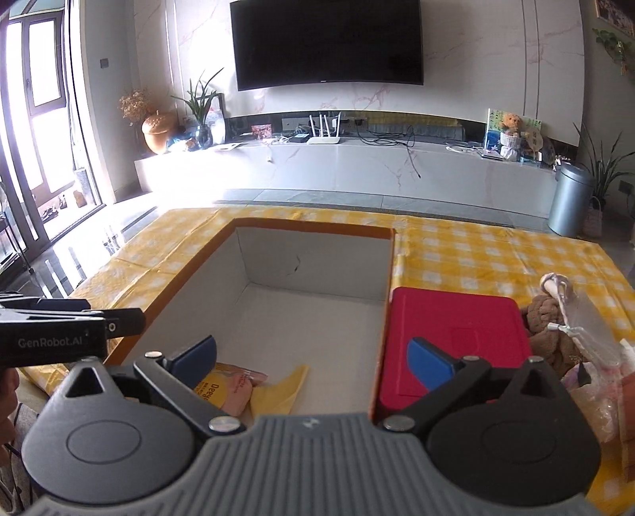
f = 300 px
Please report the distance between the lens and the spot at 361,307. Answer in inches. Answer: 15.2 inches.
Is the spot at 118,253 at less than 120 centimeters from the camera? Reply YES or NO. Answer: YES.
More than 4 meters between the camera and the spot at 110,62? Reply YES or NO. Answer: NO.
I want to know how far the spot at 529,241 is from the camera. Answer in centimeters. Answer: 49.7 centimeters.
